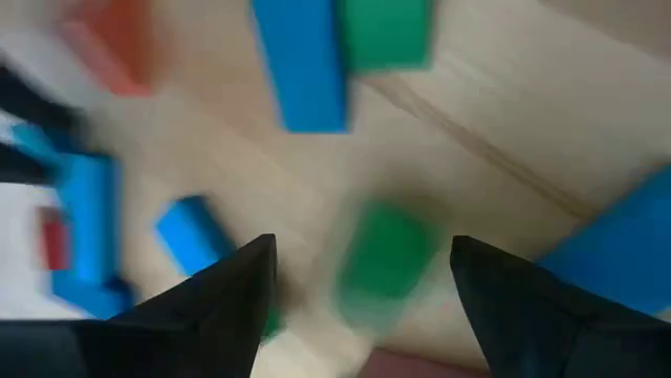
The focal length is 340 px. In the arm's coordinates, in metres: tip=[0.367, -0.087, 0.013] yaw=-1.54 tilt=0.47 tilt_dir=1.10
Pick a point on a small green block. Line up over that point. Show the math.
Small green block: at (386, 253)
Spot straight below the gripper: (379, 244)
Error right in the image ~ 0.002 m
Error up in the image ~ -0.003 m
Image right, in the arm's axes = (cos(yaw), sin(yaw)) = (cos(-1.54), sin(-1.54)) = (0.031, -1.000)
Image up, in the arm's axes = (-sin(yaw), cos(yaw)) = (1.000, 0.031)
Move = error right * image right + error up * image up = 0.002 * (0.031, -1.000) + (-0.003) * (1.000, 0.031) = (-0.003, -0.002) m
Goal = tip + move = (0.367, -0.087) + (-0.003, -0.002) = (0.364, -0.089) m
Distance to move = sqrt((-0.003)**2 + (-0.002)**2) = 0.004 m
Lined up already (within 0.02 m)? 0.004 < 0.02, so yes
